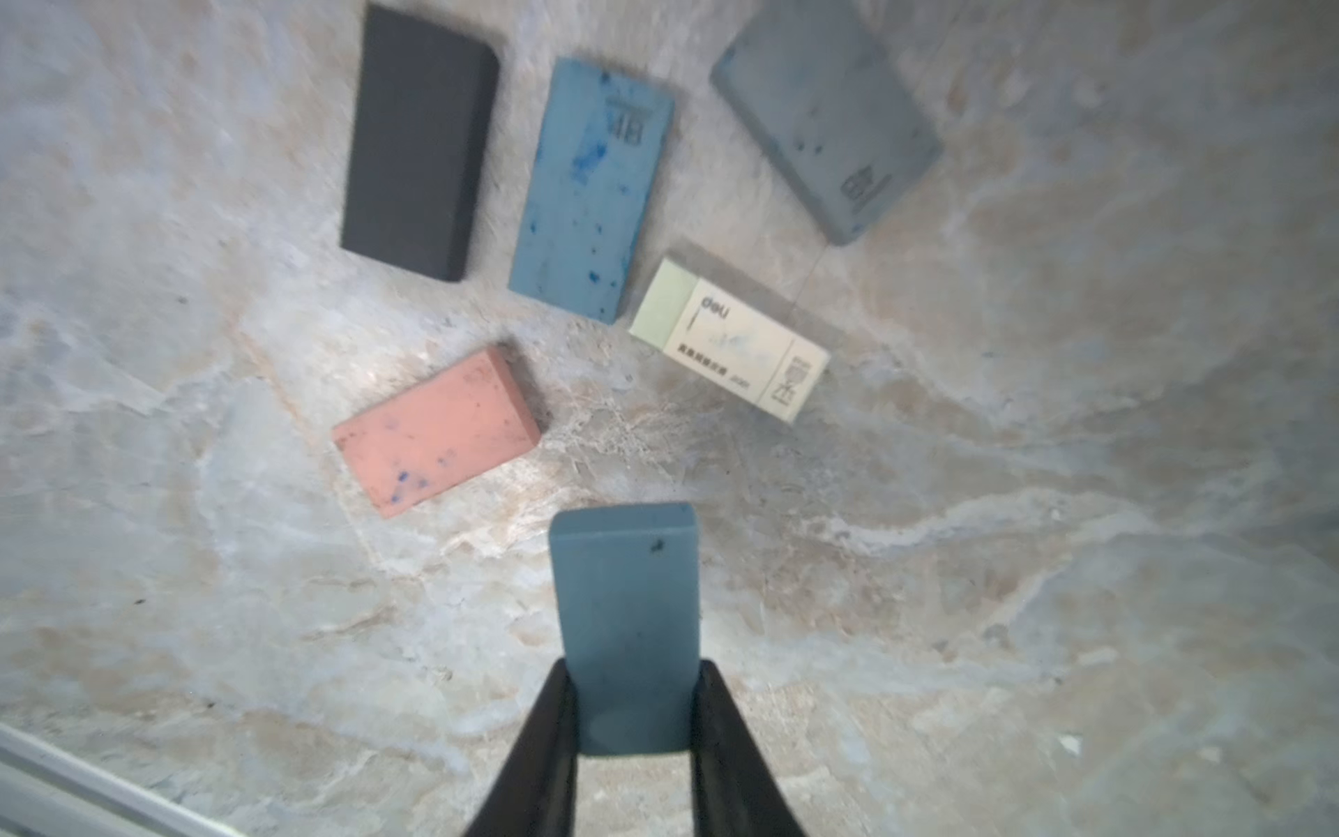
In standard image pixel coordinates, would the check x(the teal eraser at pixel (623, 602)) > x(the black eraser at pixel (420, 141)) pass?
yes
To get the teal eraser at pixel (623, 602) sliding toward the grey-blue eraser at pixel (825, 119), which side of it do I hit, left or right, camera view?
left
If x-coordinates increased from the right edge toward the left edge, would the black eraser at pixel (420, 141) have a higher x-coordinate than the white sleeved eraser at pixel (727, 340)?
yes
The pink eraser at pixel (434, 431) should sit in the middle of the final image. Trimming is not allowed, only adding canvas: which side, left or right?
left
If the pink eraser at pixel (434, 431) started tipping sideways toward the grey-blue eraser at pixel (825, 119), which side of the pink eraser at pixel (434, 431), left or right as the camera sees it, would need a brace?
right
